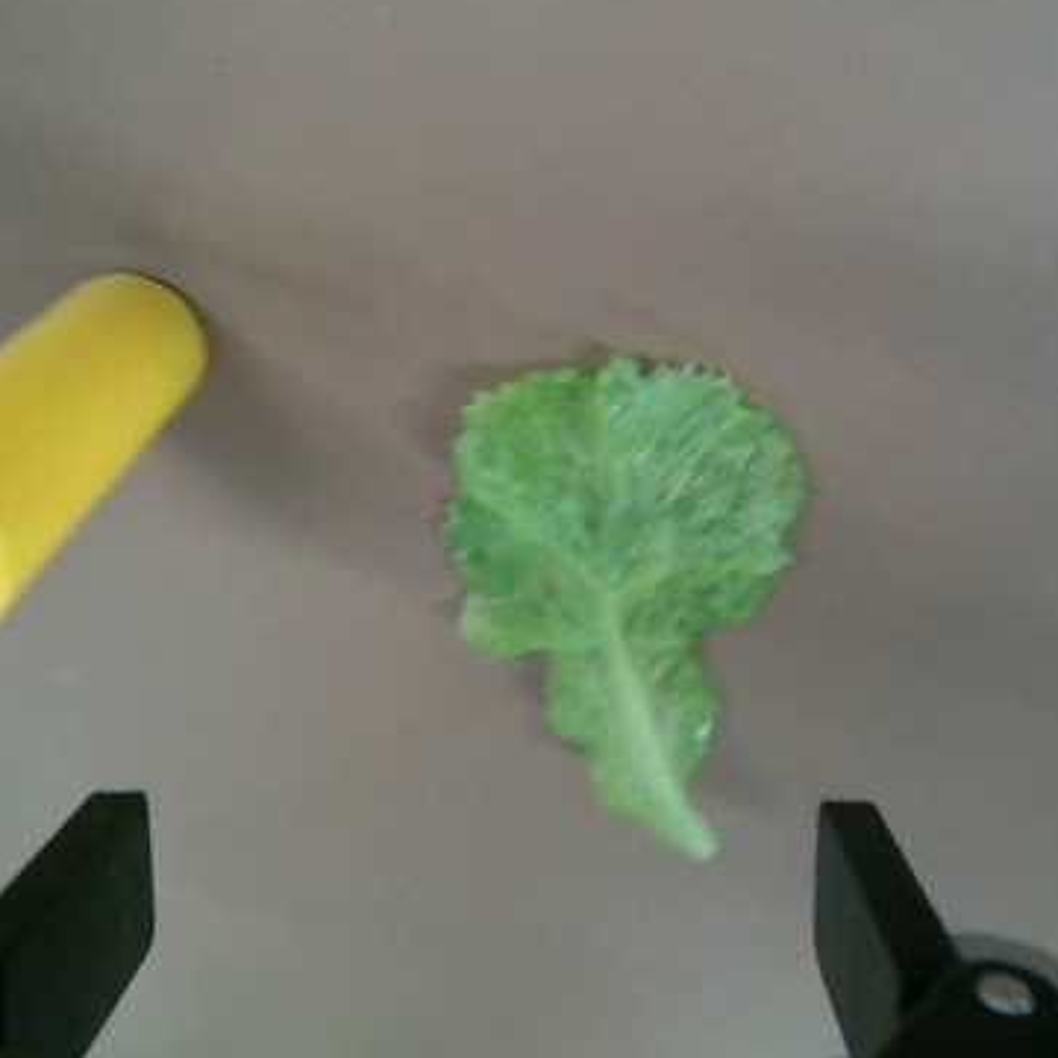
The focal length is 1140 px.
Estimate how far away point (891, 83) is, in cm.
31.8
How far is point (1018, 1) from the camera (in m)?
0.31
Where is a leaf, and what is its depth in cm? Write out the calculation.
Location: (630, 495)
Opposite edges: (447, 546), (737, 622)
Size in pixels = √((737 − 447)² + (622 − 546)²) = 300 px
Actual size ≈ 10.2 cm
Distance = focal length × actual size ÷ size in pixels = 1140 × 10.2 ÷ 300 = 38.8 cm
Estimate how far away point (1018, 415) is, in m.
0.35
